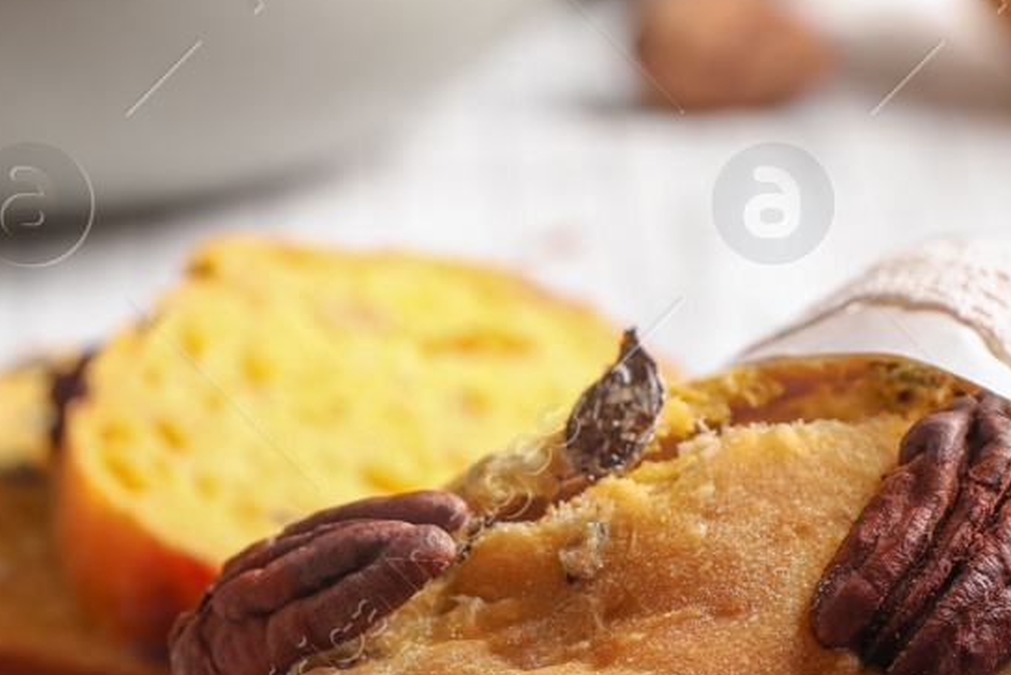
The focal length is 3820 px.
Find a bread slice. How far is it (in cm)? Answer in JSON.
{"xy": [298, 408], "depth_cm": 50.7}
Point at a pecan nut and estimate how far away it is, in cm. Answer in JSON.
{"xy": [948, 556], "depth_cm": 37.7}
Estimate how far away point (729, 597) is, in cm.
38.1
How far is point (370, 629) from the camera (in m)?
0.392
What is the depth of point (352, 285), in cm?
53.7
